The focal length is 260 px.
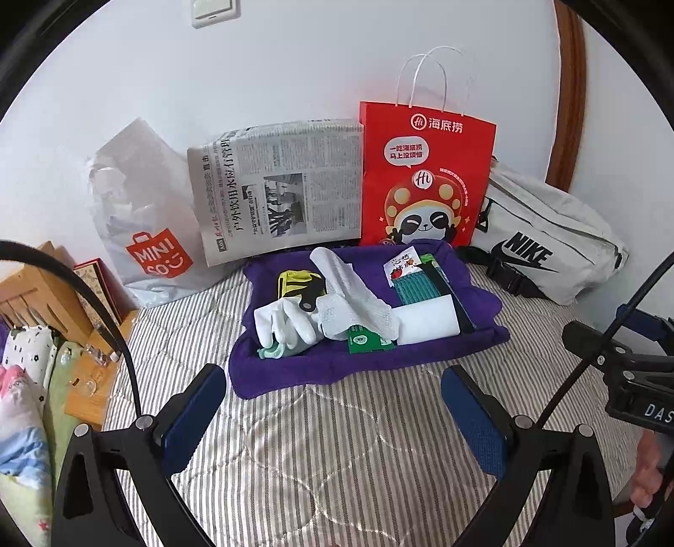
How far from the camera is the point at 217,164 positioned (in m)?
0.35

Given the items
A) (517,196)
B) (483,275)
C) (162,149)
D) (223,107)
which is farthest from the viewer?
(483,275)

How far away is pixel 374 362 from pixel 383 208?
0.26m

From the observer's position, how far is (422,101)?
38.9 cm

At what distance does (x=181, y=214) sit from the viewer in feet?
1.03

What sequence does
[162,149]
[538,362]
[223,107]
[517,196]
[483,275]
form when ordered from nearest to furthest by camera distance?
[162,149], [538,362], [223,107], [517,196], [483,275]

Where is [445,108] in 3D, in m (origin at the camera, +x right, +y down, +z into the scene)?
(0.208, -0.323, 0.398)

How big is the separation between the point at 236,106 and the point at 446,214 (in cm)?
41.2

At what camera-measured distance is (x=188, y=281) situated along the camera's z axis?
396 millimetres

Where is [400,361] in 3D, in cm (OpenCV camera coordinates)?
(8.0, 11.0, 30.7)

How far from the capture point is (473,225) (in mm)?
458

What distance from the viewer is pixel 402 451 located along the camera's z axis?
23.1cm

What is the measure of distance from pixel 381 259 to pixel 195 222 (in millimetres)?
314

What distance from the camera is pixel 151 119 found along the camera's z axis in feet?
1.03

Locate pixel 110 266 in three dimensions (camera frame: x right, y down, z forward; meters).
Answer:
(-0.633, -0.036, 0.526)

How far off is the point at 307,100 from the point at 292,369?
1.355ft

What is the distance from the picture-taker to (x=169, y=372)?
305mm

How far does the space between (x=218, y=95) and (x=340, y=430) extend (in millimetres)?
526

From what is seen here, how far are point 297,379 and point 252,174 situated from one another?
0.30 meters

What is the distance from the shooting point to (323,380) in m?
0.29

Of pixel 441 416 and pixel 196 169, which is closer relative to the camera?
pixel 441 416

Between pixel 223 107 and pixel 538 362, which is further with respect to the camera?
pixel 223 107

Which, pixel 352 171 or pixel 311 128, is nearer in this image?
pixel 311 128
